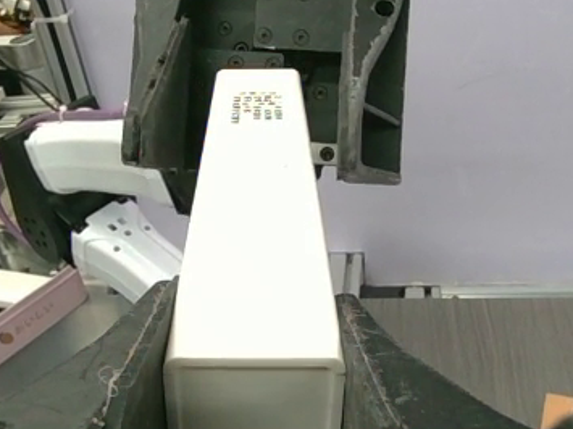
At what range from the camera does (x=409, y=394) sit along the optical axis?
0.088m

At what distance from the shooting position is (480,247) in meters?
0.834

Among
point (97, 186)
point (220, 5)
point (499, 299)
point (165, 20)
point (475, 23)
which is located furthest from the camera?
point (499, 299)

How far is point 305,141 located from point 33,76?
2.130 feet

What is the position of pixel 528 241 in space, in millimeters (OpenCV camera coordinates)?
(282, 31, 819)

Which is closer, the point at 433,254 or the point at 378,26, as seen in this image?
the point at 378,26

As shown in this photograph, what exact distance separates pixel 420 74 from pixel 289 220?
0.612m

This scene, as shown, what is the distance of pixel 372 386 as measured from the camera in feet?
0.303

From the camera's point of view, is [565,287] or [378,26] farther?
[565,287]

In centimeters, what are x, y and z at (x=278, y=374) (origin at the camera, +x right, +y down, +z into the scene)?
(-0.1, 2.5, 11.0)

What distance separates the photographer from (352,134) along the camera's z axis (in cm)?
21.6

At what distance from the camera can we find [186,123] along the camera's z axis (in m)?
0.259

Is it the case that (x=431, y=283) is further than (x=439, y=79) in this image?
Yes

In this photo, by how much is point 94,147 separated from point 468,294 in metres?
0.474

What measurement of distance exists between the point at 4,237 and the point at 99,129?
478mm

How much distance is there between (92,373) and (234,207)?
63mm

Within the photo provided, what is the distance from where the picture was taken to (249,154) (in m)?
0.174

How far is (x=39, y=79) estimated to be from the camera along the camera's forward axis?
75.6 centimetres

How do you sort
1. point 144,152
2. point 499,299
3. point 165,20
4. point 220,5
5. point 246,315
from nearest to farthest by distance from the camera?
point 246,315 → point 144,152 → point 165,20 → point 220,5 → point 499,299

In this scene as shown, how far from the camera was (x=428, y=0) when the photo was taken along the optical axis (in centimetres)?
68.0

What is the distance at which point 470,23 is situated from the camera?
2.257ft

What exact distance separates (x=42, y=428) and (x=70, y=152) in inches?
19.39

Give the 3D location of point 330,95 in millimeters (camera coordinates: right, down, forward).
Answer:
(18, -48, 287)
